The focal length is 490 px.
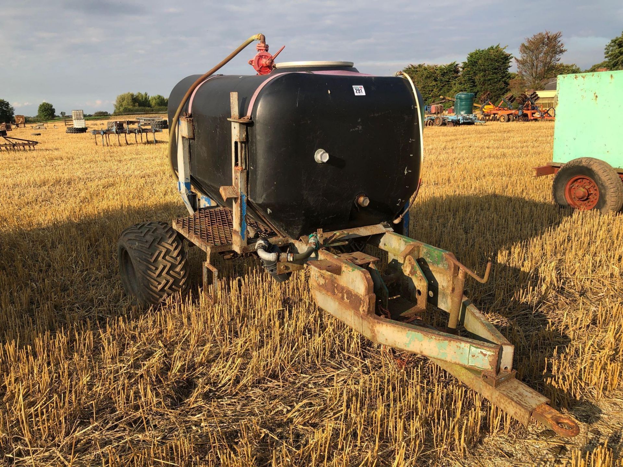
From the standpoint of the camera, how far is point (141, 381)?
305cm

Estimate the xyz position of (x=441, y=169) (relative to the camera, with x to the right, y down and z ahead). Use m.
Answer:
(3.07, -1.50, 11.48)

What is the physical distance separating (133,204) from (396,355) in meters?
5.91

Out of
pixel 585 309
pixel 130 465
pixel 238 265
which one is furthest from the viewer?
pixel 238 265

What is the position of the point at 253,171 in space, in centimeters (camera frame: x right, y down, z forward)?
(-41, -44, 341)

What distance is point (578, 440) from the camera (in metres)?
2.64

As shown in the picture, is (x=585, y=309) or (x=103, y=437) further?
(x=585, y=309)

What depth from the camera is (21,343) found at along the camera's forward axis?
142 inches

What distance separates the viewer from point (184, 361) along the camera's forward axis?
3381 mm

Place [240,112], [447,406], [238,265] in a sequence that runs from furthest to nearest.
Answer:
[238,265]
[240,112]
[447,406]

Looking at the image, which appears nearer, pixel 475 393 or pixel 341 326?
pixel 475 393

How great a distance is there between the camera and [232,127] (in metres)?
3.40

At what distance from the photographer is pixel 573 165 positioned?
7.16 metres

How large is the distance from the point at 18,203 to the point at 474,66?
47629mm

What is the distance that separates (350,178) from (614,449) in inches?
88.9

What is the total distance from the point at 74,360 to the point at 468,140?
61.7 ft

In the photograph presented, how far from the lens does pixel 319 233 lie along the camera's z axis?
3678 mm

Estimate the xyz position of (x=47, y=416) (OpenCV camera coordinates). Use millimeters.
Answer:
(-1513, 1053, 2793)

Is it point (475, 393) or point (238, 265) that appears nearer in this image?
point (475, 393)

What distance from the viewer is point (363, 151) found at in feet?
11.6

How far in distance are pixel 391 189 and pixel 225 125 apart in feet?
4.56

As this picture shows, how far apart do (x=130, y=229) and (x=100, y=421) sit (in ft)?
6.59

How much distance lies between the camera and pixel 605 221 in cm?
642
